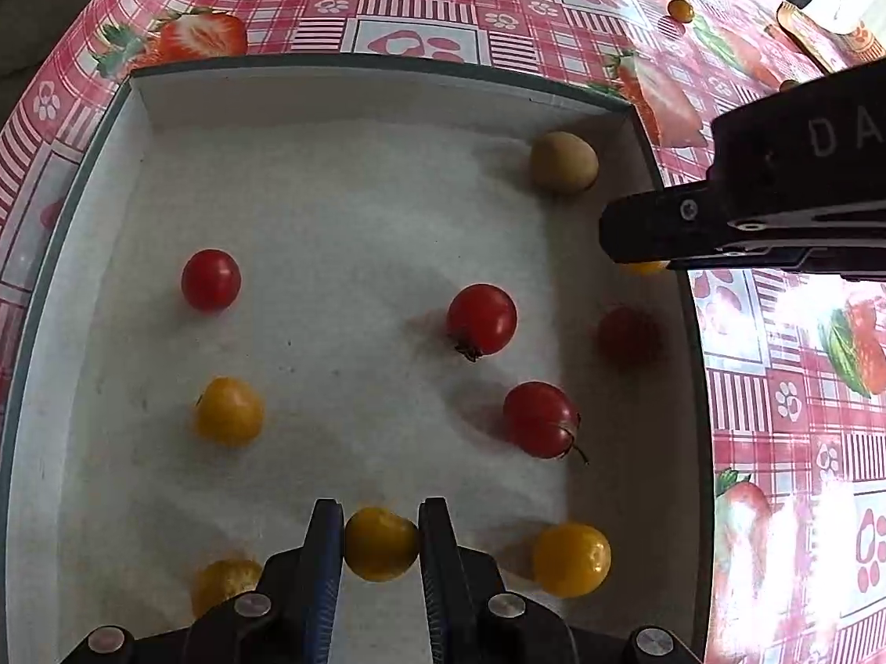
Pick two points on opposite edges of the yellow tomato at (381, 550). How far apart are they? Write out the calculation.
Actual size ≈ 1.9 cm
Edges: (381, 507), (381, 582)
Size in the image = 582 - 507 = 75 px
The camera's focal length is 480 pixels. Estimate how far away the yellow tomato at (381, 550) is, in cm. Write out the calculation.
Distance = focal length * actual size / size in the image = 480 * 1.9 / 75 = 12.2 cm
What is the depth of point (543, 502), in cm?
14.5
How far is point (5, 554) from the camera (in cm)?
10.7
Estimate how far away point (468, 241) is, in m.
0.168
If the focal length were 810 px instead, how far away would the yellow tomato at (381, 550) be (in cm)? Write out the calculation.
Distance = focal length * actual size / size in the image = 810 * 1.9 / 75 = 20.5 cm
